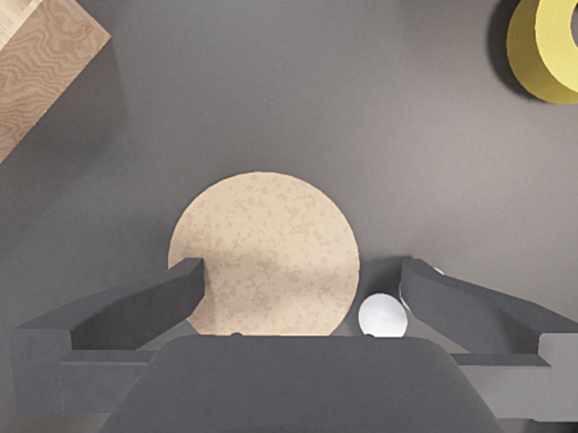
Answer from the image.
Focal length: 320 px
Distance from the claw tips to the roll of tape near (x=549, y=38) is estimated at 5.9 inches.
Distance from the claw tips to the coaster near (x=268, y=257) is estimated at 0.8 inches.
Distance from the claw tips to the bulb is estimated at 1.6 inches.
